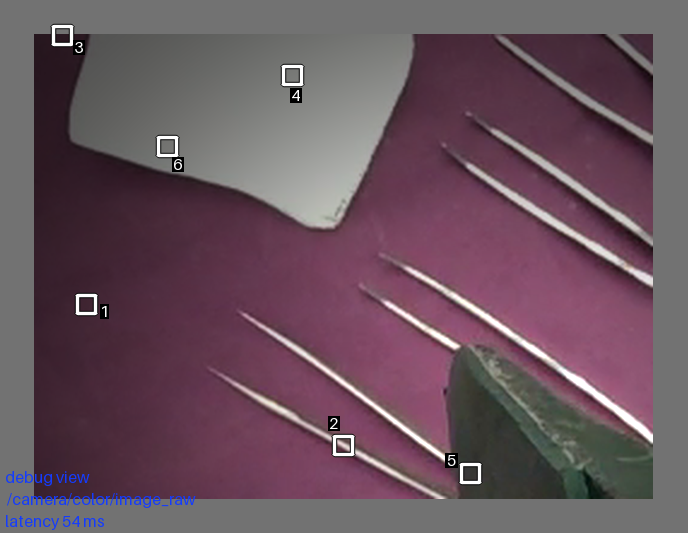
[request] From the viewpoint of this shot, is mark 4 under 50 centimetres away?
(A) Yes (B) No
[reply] A
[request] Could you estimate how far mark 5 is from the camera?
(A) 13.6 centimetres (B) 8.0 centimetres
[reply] A
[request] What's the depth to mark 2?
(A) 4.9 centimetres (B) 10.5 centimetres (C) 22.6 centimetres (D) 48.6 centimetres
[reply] C
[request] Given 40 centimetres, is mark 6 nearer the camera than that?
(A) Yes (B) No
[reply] A
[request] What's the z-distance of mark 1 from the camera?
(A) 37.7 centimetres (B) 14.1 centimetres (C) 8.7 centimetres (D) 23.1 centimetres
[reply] D
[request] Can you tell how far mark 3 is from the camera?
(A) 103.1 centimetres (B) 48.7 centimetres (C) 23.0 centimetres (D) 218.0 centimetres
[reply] C
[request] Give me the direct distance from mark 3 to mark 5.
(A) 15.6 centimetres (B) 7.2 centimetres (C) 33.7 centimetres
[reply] A
